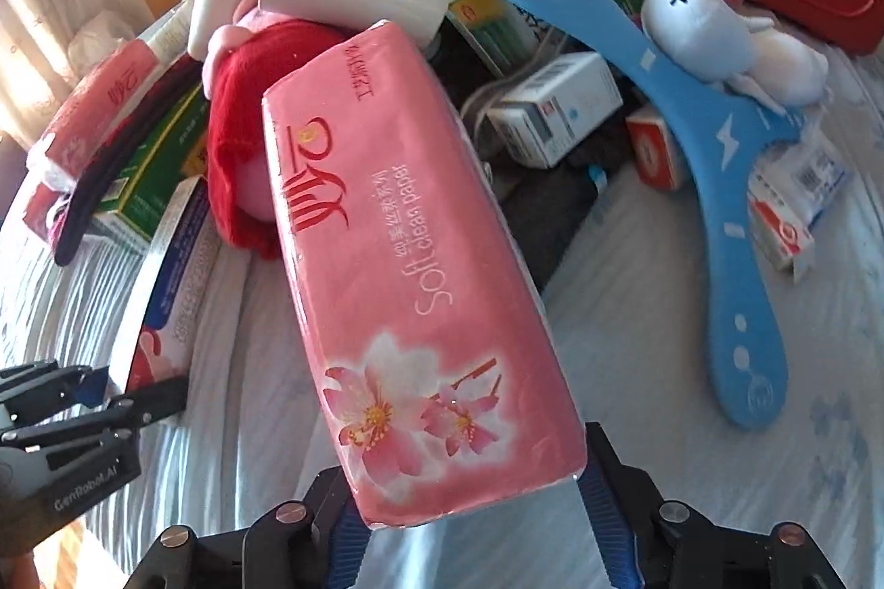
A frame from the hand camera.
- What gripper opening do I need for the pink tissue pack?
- 4.8 centimetres
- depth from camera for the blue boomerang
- 17.0 centimetres
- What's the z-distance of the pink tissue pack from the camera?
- 7.9 centimetres
